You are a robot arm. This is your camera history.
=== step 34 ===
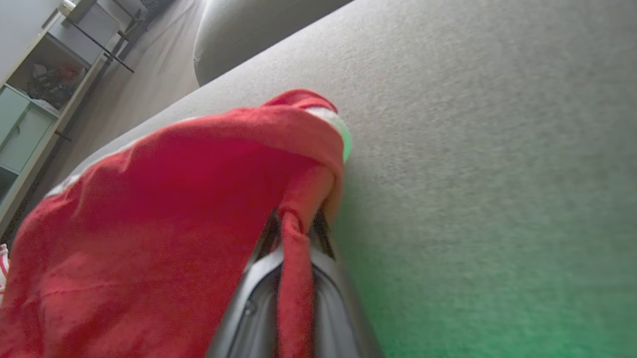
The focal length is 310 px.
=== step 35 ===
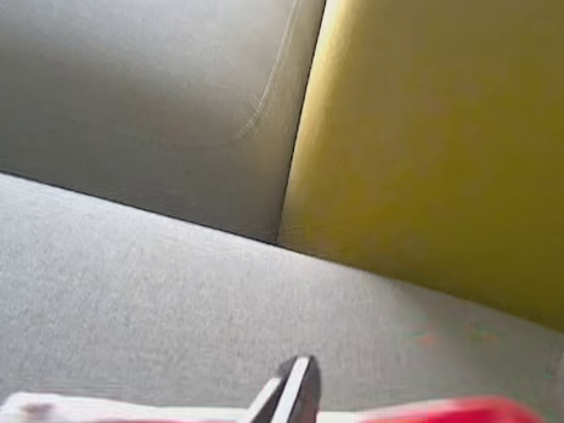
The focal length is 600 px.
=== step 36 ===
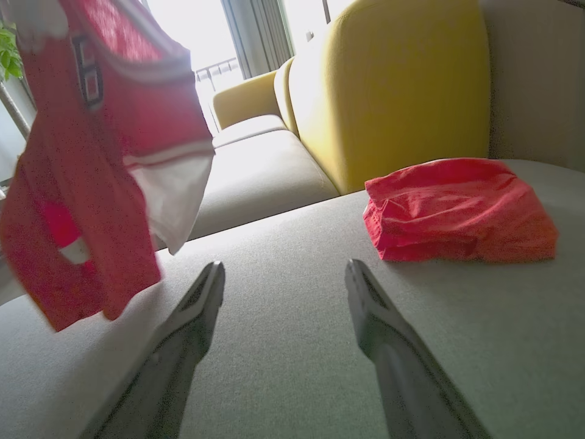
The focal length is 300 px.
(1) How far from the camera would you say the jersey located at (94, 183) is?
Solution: 26.0 cm
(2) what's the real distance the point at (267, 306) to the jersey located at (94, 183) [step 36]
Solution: 19.7 cm
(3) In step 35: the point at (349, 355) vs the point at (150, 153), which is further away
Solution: the point at (150, 153)
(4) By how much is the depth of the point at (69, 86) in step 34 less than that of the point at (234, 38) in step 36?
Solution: 129.9 cm
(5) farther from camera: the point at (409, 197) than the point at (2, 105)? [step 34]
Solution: no
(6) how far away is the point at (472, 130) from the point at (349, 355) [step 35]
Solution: 17.0 cm
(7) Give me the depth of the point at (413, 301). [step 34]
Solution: 11.9 cm
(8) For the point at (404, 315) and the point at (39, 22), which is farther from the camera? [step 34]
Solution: the point at (39, 22)
